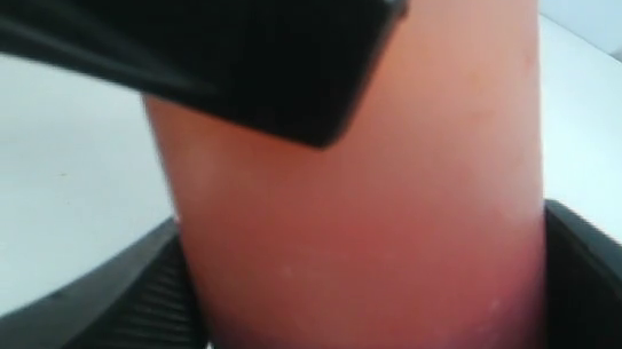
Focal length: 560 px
Question: How far apart are the jaw tips and the bottle near (367, 204), in inches? Just the number.
Answer: 1.9

